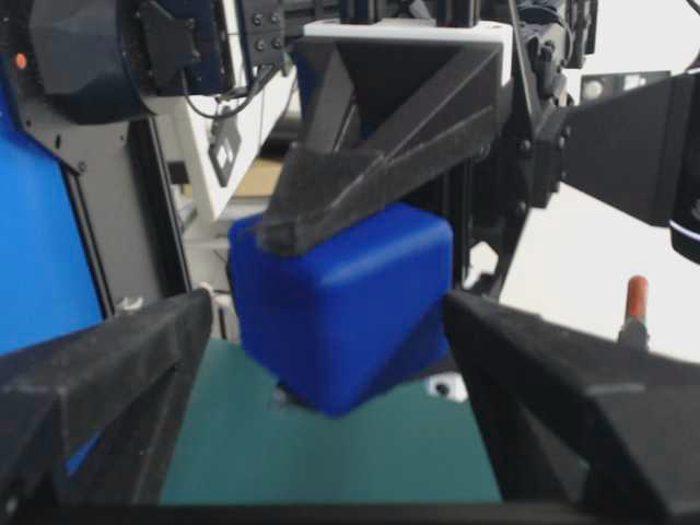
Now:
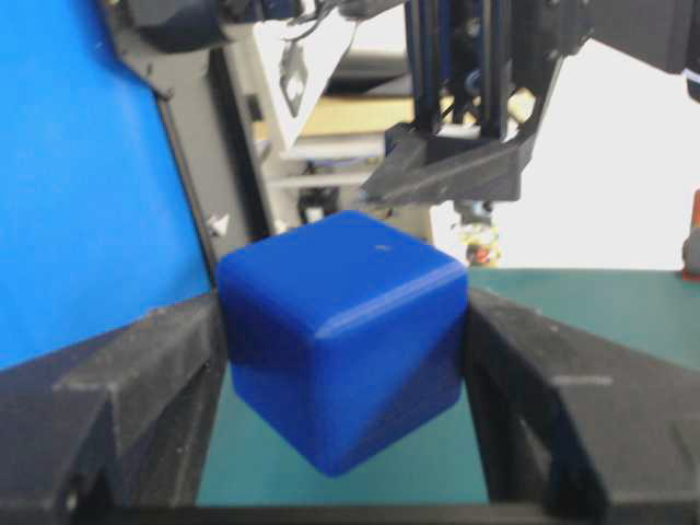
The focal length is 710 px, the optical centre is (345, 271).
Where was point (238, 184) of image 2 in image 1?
[156, 261]
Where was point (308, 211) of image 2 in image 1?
hidden
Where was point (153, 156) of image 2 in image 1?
[57, 235]
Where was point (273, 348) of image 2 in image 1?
moved
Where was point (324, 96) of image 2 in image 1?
[258, 158]
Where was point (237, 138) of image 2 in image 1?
[158, 210]
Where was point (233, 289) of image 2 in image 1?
moved
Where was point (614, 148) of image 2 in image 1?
[541, 223]
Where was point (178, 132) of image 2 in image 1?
[89, 208]
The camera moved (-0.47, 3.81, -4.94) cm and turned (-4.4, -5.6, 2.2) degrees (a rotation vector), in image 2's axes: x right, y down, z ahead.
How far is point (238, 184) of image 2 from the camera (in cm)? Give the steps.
Same point in image 1: (156, 261)
Lens distortion: small
Corrected for the turn = (156, 261) rotated by (4.4, 5.6, -2.2) degrees = (227, 213)
Disparity in y = 213 - 184 = 29 px
Pixels from centre = 213 - 271 = -58 px
Depth = (focal length × move down - pixels from centre × move ahead) / disparity = (710 × 3.81 - (-58) × (-4.94)) / 29 = (2705.1 - 286.52) / 29 = 2418.58 / 29 = 83.4 cm
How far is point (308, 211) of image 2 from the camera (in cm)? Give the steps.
Same point in image 1: hidden, so can't triangulate
Depth by eye ≈ 238.1 cm
